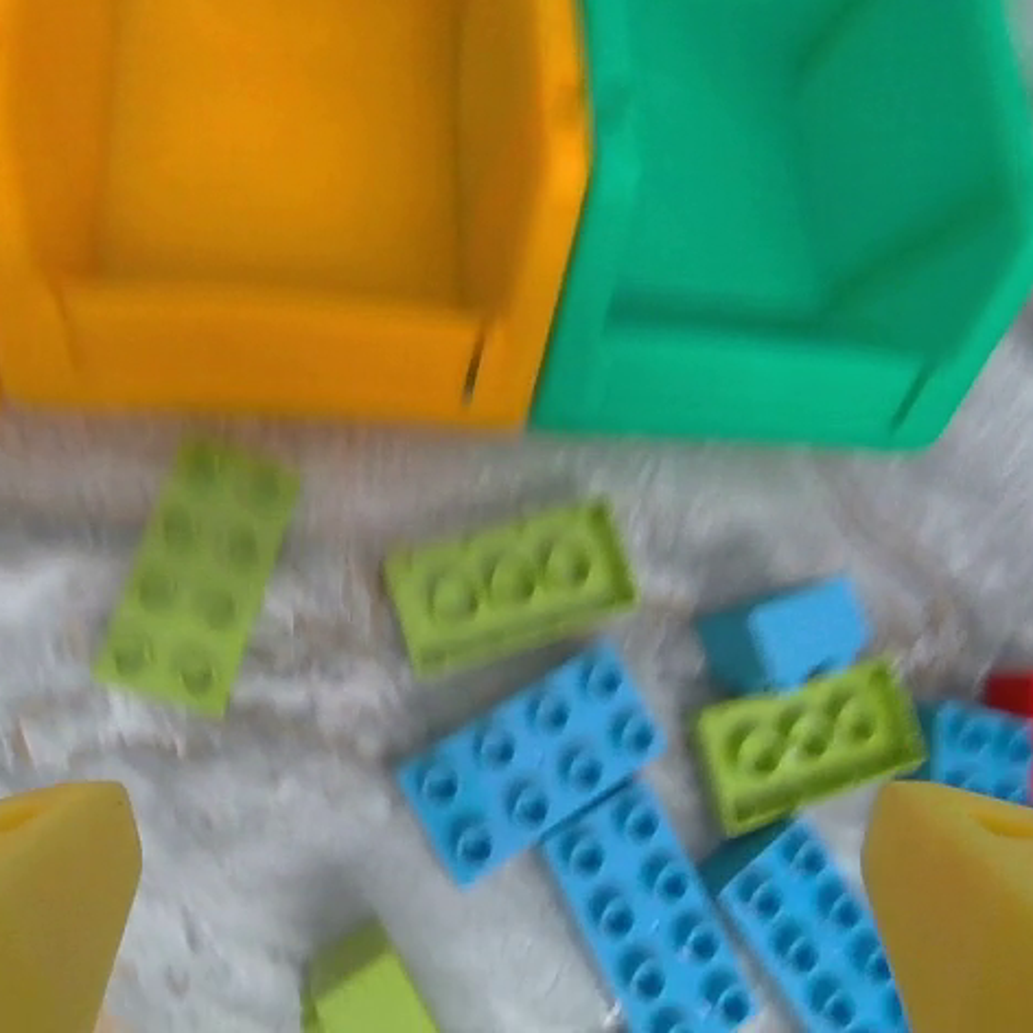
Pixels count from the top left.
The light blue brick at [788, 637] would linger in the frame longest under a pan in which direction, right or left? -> right
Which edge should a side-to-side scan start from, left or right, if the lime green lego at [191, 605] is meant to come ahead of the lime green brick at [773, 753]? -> left
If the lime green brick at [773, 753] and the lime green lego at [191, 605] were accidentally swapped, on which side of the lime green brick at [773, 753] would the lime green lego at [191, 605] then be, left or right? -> right
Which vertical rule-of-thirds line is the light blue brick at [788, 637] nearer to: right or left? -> right
